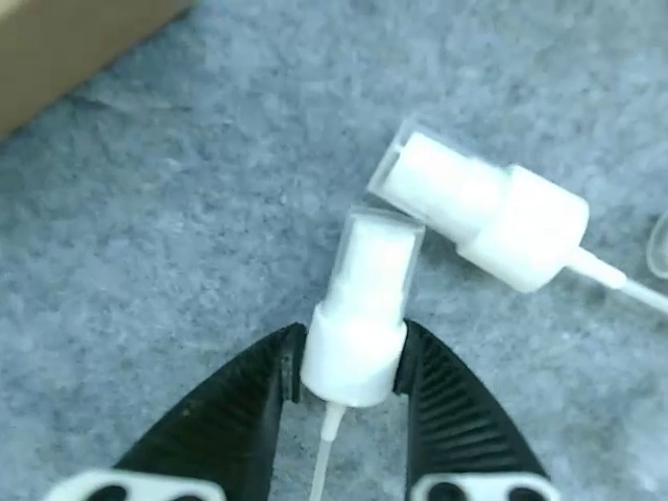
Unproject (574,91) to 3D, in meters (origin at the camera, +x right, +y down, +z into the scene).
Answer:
(0.049, -0.034, 0.101)

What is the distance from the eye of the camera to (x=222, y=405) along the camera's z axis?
0.09m

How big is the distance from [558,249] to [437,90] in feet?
0.14

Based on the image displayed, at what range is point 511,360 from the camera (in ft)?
0.39

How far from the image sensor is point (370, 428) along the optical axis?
0.13 metres

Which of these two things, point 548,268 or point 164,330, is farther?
point 164,330

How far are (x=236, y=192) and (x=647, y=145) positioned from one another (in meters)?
0.09

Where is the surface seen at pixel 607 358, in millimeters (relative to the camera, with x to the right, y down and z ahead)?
(66, 27, 118)

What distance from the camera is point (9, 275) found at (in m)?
0.12

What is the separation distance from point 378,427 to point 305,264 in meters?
0.05

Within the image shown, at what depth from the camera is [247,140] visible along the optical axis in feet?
0.35

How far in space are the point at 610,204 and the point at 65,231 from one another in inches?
5.12

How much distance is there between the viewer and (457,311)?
0.385 feet

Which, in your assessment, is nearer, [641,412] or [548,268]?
[548,268]

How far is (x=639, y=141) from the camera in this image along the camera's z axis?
0.10m

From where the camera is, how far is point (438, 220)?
0.10 meters

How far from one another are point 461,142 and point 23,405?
0.454ft

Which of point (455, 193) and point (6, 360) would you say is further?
point (6, 360)

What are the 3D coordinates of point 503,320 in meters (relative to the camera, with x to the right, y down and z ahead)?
(0.039, 0.017, 0.117)

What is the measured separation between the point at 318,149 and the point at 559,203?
0.05 meters

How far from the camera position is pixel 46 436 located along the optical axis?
136 mm
